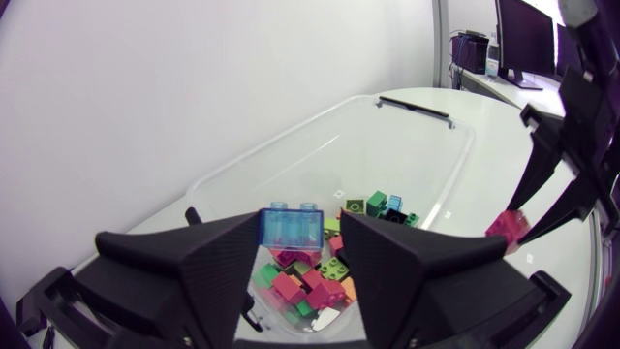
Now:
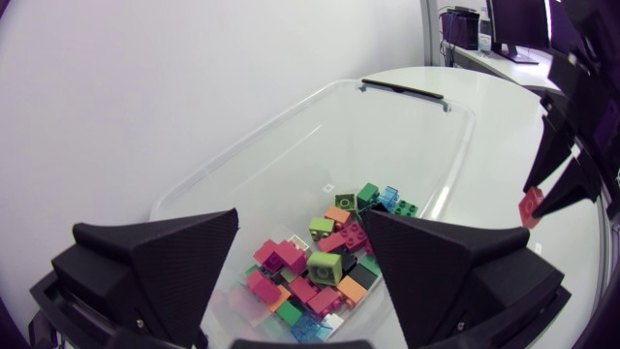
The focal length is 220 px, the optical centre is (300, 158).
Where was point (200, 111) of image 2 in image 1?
[220, 112]
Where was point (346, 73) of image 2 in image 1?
[360, 89]
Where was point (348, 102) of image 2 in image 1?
[364, 116]
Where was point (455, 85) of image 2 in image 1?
[461, 107]
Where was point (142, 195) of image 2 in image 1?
[155, 188]
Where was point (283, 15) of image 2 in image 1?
[304, 30]
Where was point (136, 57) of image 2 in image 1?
[164, 54]
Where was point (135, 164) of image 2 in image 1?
[152, 157]
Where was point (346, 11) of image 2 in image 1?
[362, 29]
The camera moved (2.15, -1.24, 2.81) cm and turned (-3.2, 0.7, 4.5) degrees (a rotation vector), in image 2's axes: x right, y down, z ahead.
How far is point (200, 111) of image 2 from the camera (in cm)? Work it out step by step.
Match in image 1: (220, 112)
Lens distortion: too large to triangulate
Depth by eye ≈ 44.7 cm
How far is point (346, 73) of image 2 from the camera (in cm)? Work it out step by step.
Match in image 1: (360, 89)
Lens distortion: small
Corrected for the turn = (360, 89) rotated by (3.2, -0.7, -4.5) degrees = (352, 71)
Shift in x = 352 − 346 = 6 px, too small to triangulate
Depth by eye ≈ 72.9 cm
